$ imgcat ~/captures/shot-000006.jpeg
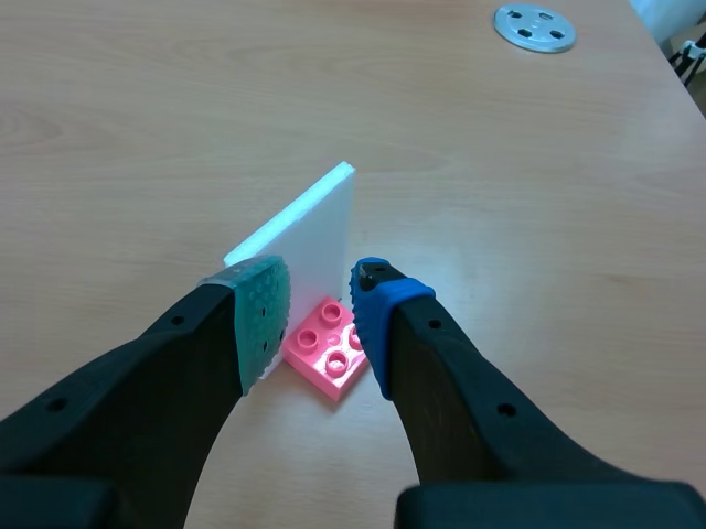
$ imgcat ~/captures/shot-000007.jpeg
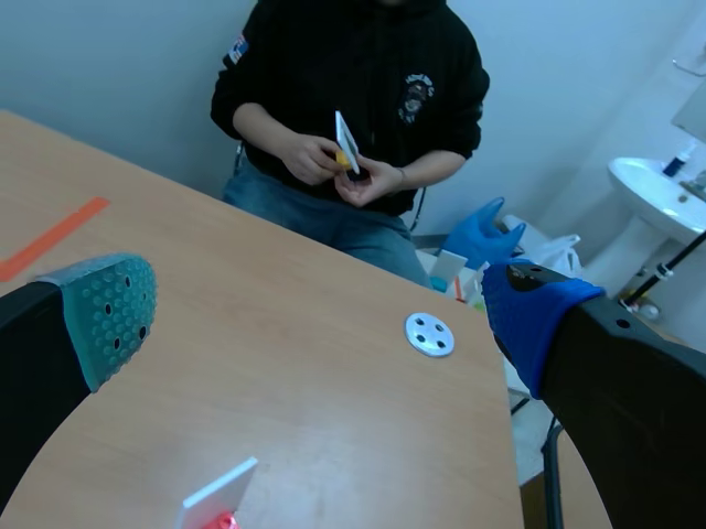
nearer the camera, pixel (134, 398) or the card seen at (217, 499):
card seen at (217, 499)
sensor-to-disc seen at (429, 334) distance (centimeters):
60
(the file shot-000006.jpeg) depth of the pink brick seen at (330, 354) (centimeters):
18
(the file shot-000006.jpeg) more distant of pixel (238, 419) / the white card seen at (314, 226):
pixel (238, 419)
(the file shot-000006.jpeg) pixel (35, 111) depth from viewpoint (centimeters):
27
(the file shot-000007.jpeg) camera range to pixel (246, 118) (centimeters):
87
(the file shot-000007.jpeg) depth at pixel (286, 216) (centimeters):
92
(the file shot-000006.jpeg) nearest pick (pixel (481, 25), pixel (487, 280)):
pixel (487, 280)
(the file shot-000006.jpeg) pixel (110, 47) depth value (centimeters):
31
